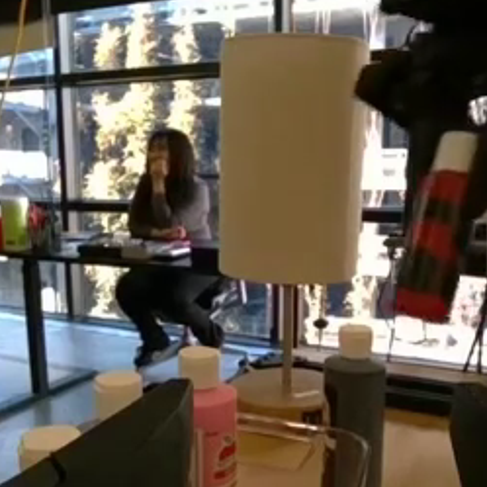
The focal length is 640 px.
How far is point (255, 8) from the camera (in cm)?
337.7
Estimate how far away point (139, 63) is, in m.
3.694
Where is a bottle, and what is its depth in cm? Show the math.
Location: (435, 233)
Opposite edges: (418, 318), (461, 129)
Apparent size = sqrt((461 - 418)^2 + (318 - 129)^2) = 194 px
Real size: about 10.3 cm
Depth = focal length * real size / apparent size = 640 * 10.3 / 194 = 34.0 cm
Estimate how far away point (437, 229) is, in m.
0.327
